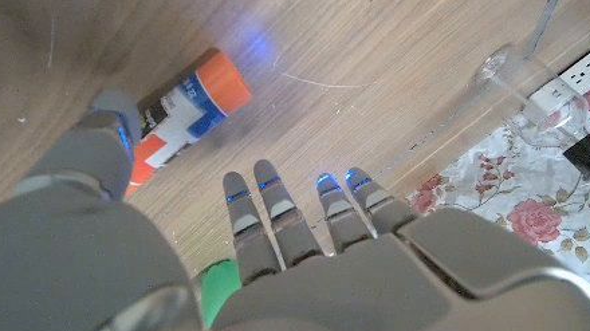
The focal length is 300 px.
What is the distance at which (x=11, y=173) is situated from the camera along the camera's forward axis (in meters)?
0.157

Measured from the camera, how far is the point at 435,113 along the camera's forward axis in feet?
1.276

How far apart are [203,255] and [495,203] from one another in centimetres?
55.3

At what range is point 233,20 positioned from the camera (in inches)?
6.20

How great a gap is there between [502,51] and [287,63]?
0.940 feet

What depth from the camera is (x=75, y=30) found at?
126mm

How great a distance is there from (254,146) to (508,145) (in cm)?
60.4

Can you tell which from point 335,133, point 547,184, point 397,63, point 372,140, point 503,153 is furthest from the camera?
point 503,153

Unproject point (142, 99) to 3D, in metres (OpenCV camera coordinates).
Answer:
(-0.081, -0.032, 0.163)

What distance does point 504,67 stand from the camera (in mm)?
351

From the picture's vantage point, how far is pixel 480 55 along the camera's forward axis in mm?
330

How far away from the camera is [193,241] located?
0.313m

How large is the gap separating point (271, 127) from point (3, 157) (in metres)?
0.153

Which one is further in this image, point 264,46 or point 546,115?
point 546,115

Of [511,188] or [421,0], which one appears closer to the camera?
[421,0]

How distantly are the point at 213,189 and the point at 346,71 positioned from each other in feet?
0.466

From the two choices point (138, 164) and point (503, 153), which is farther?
point (503, 153)

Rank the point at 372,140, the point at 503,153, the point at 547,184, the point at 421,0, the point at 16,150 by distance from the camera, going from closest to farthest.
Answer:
the point at 16,150 < the point at 421,0 < the point at 372,140 < the point at 547,184 < the point at 503,153

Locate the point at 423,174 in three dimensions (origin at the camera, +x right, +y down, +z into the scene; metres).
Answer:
(0.258, 0.019, 0.599)

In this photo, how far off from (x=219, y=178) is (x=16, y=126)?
131mm

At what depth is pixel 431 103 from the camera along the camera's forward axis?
14.16 inches

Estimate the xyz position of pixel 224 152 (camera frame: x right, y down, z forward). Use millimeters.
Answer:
(-53, -9, 231)

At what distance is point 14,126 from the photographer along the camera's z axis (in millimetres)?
141
